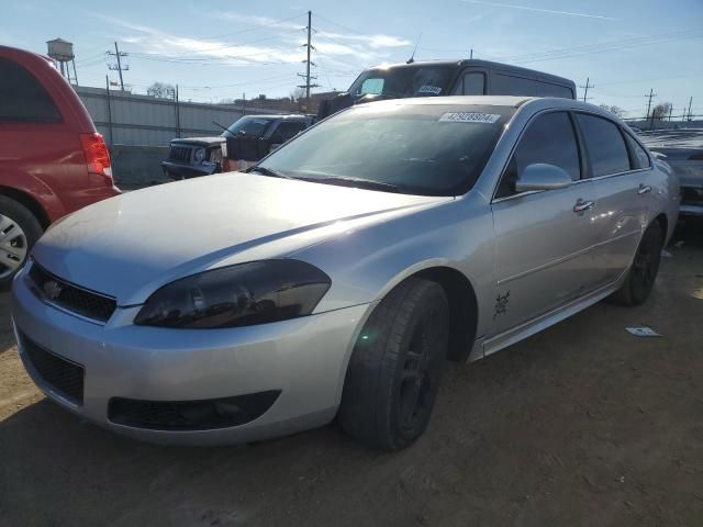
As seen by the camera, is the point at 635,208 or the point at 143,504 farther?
the point at 635,208

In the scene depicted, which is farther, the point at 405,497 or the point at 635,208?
the point at 635,208

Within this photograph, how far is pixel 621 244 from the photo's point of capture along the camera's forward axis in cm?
403

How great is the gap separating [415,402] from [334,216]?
0.91 metres

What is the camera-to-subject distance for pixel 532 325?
3.25m

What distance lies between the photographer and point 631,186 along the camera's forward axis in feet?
13.4

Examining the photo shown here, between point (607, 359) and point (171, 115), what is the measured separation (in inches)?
881

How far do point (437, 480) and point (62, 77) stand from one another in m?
4.16

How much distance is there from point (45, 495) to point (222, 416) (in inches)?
30.4

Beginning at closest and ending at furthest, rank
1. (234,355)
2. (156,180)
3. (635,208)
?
(234,355)
(635,208)
(156,180)

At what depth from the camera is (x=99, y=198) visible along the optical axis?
449 cm

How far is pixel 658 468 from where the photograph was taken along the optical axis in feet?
8.10

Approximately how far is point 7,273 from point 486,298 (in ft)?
11.9

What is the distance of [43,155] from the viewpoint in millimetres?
4246

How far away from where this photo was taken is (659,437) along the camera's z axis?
2723 mm

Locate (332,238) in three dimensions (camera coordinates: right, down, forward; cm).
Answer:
(-7, -10, 218)

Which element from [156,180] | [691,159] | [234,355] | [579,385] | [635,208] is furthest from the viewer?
[156,180]

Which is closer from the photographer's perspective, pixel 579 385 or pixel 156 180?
pixel 579 385

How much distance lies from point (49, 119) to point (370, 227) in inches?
129

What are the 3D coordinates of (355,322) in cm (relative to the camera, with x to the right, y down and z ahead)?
(1, 22, 212)

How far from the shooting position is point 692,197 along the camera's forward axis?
6.86 metres

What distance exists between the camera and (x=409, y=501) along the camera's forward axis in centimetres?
217

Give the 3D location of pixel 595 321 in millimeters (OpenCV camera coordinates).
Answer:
(1896, 447, 4379)
